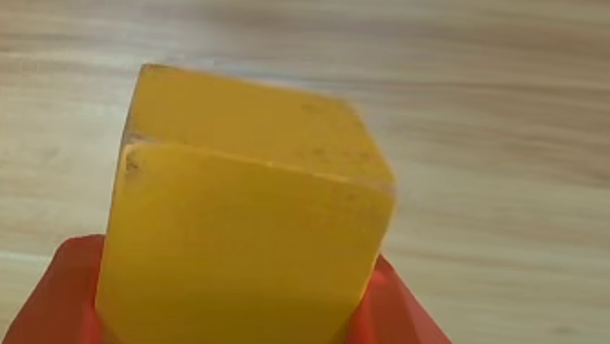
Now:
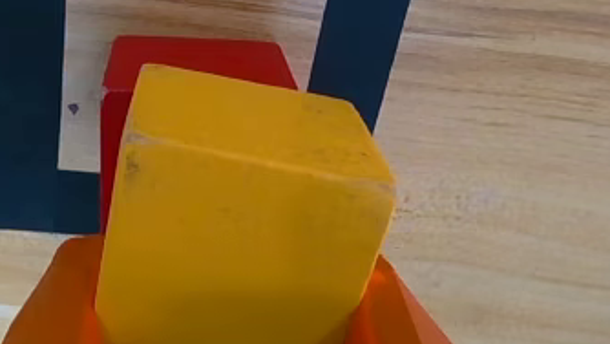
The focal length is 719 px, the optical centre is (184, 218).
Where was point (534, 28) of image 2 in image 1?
[46, 45]
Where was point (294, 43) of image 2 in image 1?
out of view
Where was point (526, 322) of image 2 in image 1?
hidden
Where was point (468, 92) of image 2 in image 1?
[21, 85]
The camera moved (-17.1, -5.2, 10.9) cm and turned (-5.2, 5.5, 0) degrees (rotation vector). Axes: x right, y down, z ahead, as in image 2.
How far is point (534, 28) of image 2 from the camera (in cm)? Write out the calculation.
Match in image 1: (46, 45)
Lens distortion: small
With the camera's turn undone = (46, 45) rotated by (5.2, -5.5, 0) degrees = (-32, -31)
Parallax in x = -32 - 534 = -566 px
Pixels from centre = -32 - 184 = -216 px
Depth = (focal length * move right - pixels from centre * move ahead) / parallax = (719 * (-17.1) - (-216) * 10.9) / (-566) = (-12294.9 - (-2354.4)) / (-566) = -9940.5 / (-566) = 17.6 cm
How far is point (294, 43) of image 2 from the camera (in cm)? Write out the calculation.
Match in image 1: out of view, so can't triangulate
Depth ≈ 17.6 cm
